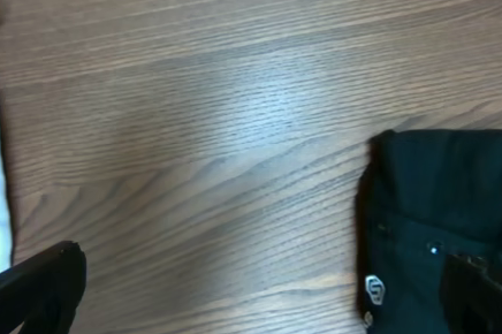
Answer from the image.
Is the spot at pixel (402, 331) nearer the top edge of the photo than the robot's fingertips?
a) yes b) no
b

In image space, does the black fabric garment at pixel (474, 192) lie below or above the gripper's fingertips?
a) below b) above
b

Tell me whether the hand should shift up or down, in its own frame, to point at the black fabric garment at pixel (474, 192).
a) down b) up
a

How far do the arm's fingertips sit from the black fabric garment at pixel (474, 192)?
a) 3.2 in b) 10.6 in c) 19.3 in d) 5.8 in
b

